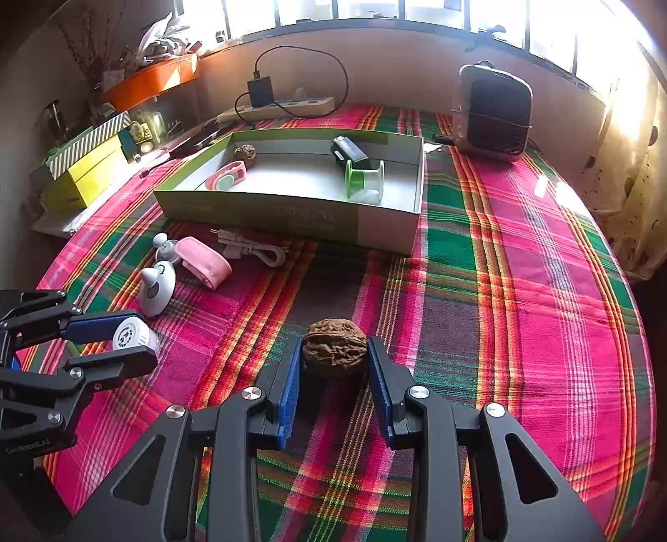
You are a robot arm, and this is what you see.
I'm trying to figure out how much farther back point (213, 112) is than point (442, 186). Any idea?
A. 7.6 inches
B. 12.8 inches
B
How far back from the lens is point (466, 247)?
A. 6.8 inches
B. 4.7 inches
A
Of point (286, 180) and point (373, 171), which one is farther from the camera?
A. point (286, 180)
B. point (373, 171)
A
Measure the straight-line distance from point (286, 180) to point (213, 112).
A. 34.9 inches
B. 13.8 inches
C. 22.0 inches
C
I need the actual distance from point (442, 186) to point (373, 171), not the on-screen one.
A. 3.2 inches
B. 2.1 inches
A
Estimate the true distance between point (347, 466) and point (466, 247).
A. 3.0 inches
B. 6.4 inches
C. 30.4 inches
D. 14.0 inches
B
Need the closer of point (156, 290) and point (347, 466) to the camera.
A. point (156, 290)
B. point (347, 466)
B
